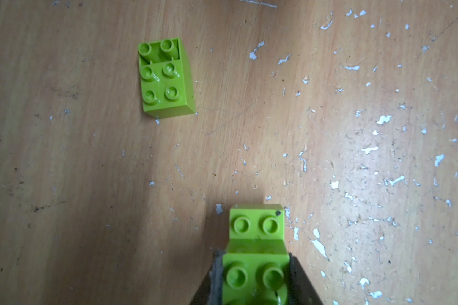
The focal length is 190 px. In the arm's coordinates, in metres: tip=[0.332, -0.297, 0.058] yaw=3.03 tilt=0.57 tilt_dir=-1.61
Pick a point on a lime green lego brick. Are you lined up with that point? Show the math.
Lime green lego brick: pixel (166, 81)
Spot straight below the gripper: (252, 265)
Error right in the picture ≈ -0.060 m
Error up in the picture ≈ 0.104 m
Picture right, in the arm's axes = (cos(yaw), sin(yaw)) = (cos(3.03), sin(3.03)) = (-0.994, 0.111)
Picture up, in the arm's axes = (-sin(yaw), cos(yaw)) = (-0.111, -0.994)
Move = error right * picture right + error up * picture up = -0.060 * (-0.994, 0.111) + 0.104 * (-0.111, -0.994) = (0.048, -0.110) m
New position = tip + move = (0.332, -0.297) + (0.048, -0.110) = (0.380, -0.407) m
Distance to move = sqrt(0.048^2 + (-0.110)^2) = 0.120 m
Lined up (within 0.02 m)? 0.120 >= 0.02, so no
